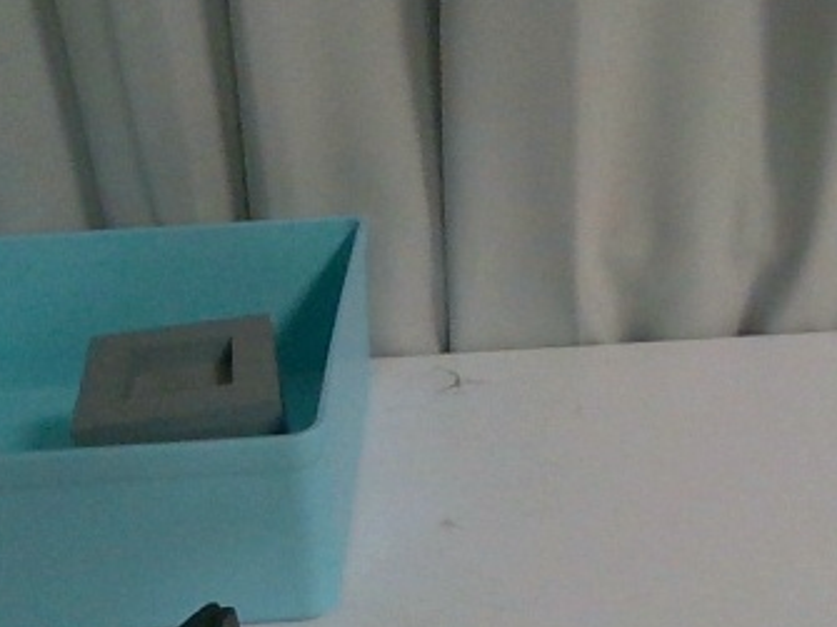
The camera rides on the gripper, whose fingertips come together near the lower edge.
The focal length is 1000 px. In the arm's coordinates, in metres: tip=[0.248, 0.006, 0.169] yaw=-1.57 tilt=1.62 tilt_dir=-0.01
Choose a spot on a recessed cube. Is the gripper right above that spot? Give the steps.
Recessed cube: pixel (196, 378)
Spot straight below the gripper: below the picture
Error right in the picture ≈ -0.166 m
Error up in the picture ≈ 0.339 m
Picture right, in the arm's axes = (cos(yaw), sin(yaw)) = (cos(-1.57), sin(-1.57)) = (0.001, -1.000)
Picture up, in the arm's axes = (-sin(yaw), cos(yaw)) = (1.000, 0.001)
Move = error right · picture right + error up · picture up = -0.166 · (0.001, -1.000) + 0.339 · (1.000, 0.001) = (0.339, 0.166) m
Target = tip + move = (0.248, 0.006) + (0.339, 0.166) = (0.587, 0.172) m
Distance to move = √(0.339² + 0.166²) = 0.377 m
Lined up (within 0.02 m)? 0.377 ≥ 0.02, so no
